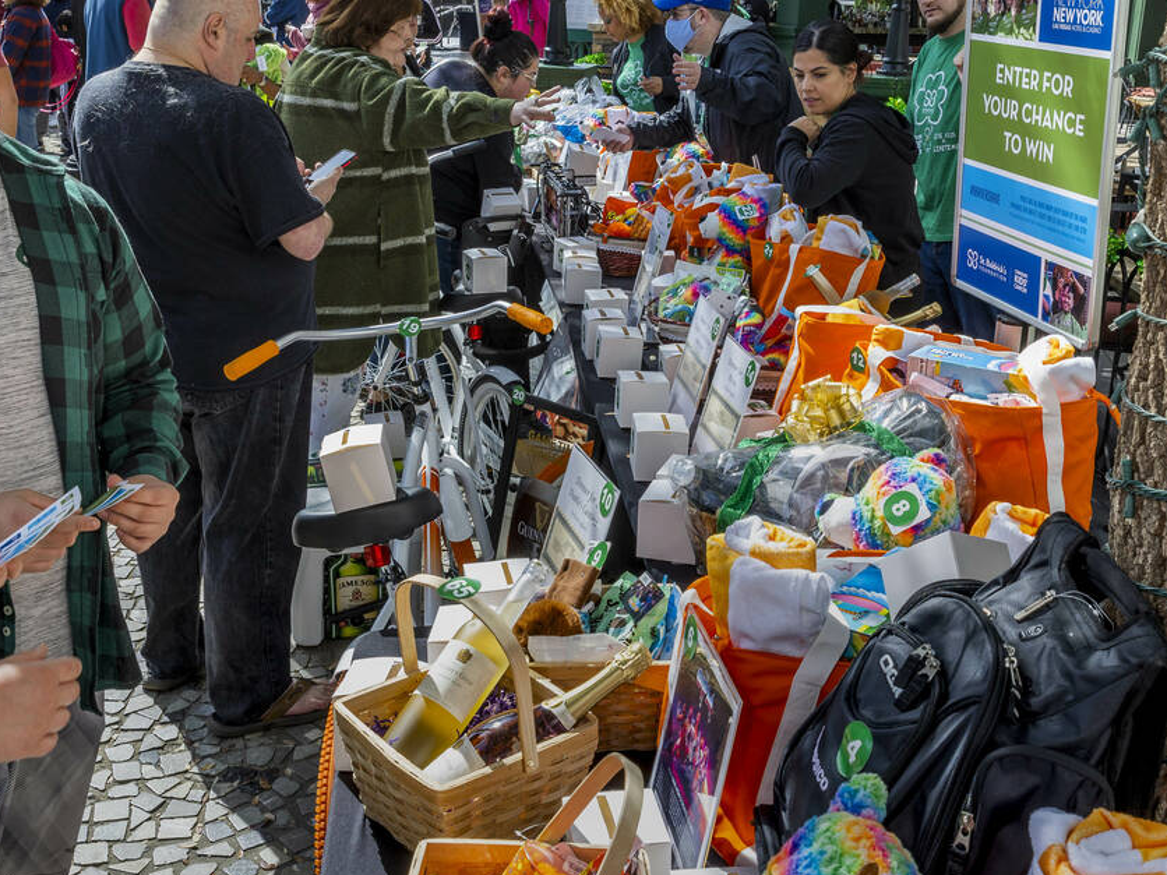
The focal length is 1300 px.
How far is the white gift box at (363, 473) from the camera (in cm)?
317.8
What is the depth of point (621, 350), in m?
4.066
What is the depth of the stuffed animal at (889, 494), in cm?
214.6
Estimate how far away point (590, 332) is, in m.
4.344
